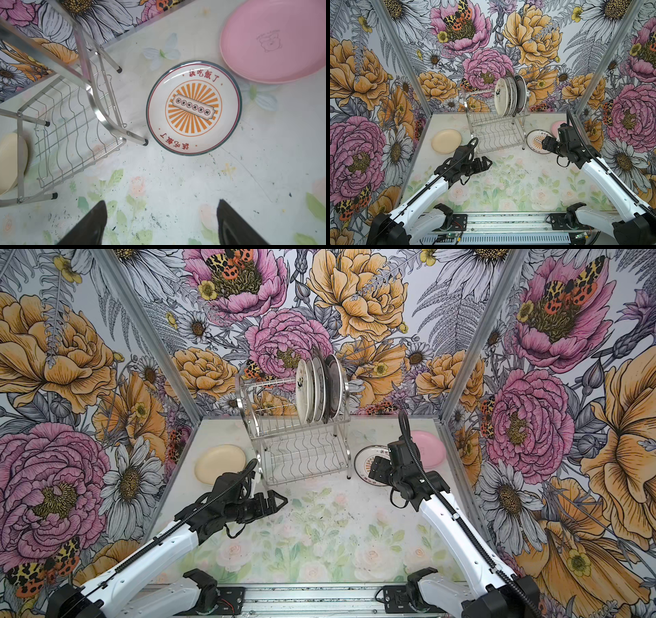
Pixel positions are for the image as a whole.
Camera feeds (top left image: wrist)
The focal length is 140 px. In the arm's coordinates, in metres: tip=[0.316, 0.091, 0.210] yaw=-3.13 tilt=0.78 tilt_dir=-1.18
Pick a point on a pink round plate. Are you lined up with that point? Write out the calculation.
Pink round plate: pixel (285, 40)
Where the gripper would land, going straight down: (194, 180)
Gap right in the image ≈ 0.195 m
Gap up in the image ≈ 0.254 m
Image right, in the arm's axes = (cos(yaw), sin(yaw)) = (cos(-3.13), sin(-3.13)) = (-1.000, -0.012)
Image up, in the arm's axes = (-sin(yaw), cos(yaw)) = (0.012, -1.000)
Move = gap right × image right + gap up × image up = 0.195 × (-1.000, -0.012) + 0.254 × (0.012, -1.000) = (-0.192, -0.256) m
Goal = tip + move = (0.316, 0.091) + (-0.192, -0.256) = (0.124, -0.165) m
Length of the move = √((-0.192)² + (-0.256)²) = 0.320 m
Lined up (within 0.02 m)? 0.320 ≥ 0.02, so no
